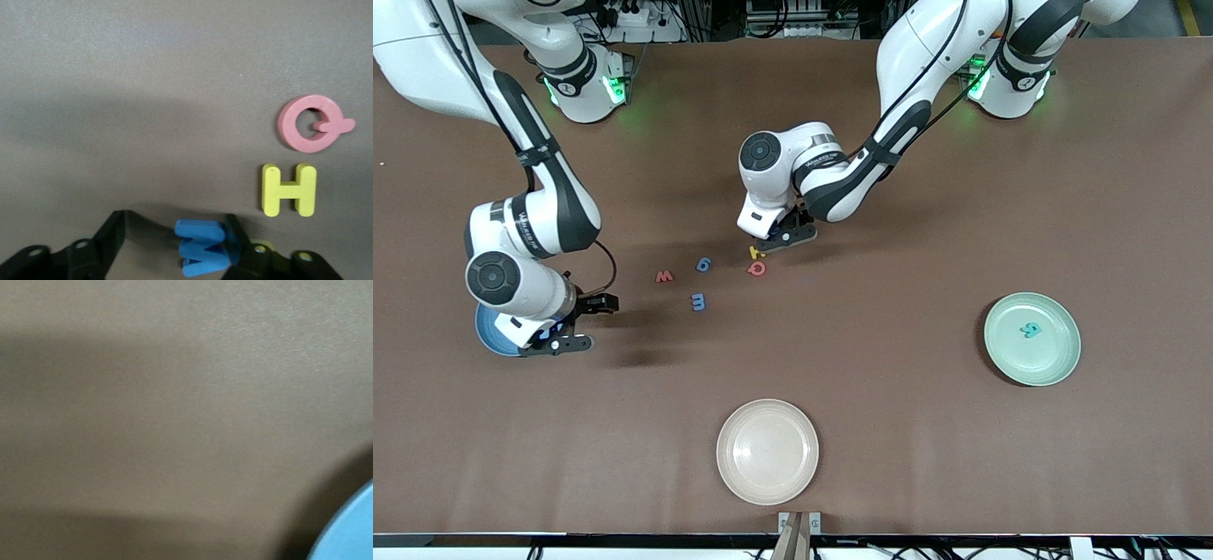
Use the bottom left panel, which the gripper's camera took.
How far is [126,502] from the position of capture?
0.713 ft

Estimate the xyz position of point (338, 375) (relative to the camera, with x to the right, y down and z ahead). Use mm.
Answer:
(73, -21, 217)

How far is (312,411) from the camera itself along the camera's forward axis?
21.9 centimetres

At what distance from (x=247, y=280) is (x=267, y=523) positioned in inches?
4.70

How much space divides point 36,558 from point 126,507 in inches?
2.15

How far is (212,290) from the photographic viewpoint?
0.205 meters

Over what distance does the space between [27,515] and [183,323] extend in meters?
0.120

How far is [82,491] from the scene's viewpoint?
21.4 centimetres

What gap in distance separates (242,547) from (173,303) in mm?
127

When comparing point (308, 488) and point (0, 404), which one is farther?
point (308, 488)

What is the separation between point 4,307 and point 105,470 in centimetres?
8.7

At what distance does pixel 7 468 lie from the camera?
0.209m

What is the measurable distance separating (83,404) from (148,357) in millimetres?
37

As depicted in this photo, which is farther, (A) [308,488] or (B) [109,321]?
(A) [308,488]

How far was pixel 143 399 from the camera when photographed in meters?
0.210

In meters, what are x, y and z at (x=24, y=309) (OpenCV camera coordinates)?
(-0.073, -0.049, 0.198)

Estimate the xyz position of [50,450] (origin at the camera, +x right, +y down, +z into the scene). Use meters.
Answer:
(-0.066, 0.015, 0.209)

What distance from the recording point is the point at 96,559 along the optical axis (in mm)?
221

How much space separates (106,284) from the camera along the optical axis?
20.0 centimetres

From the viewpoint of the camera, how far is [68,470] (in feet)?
0.695
